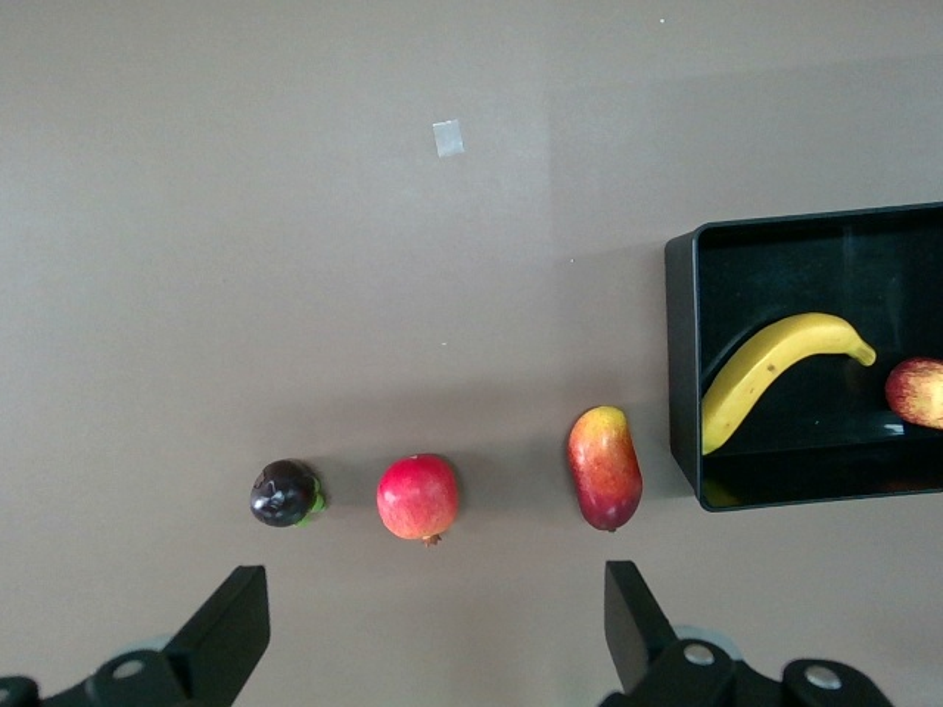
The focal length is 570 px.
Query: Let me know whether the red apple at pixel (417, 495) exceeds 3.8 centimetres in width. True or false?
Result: True.
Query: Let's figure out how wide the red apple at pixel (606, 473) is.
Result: 6.0 centimetres.
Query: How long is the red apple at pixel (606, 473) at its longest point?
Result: 11.3 centimetres.
